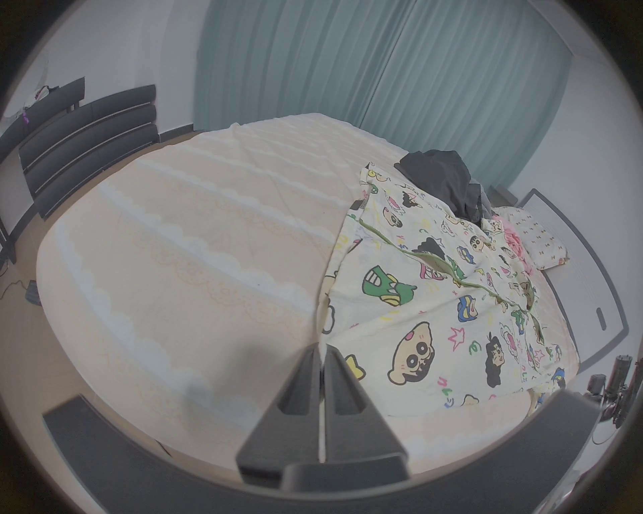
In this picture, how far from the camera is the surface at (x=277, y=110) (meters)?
1.230
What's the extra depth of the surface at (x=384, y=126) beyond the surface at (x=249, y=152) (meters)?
0.920
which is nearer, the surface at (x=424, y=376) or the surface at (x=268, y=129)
surface at (x=424, y=376)
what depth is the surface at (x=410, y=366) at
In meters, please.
0.097
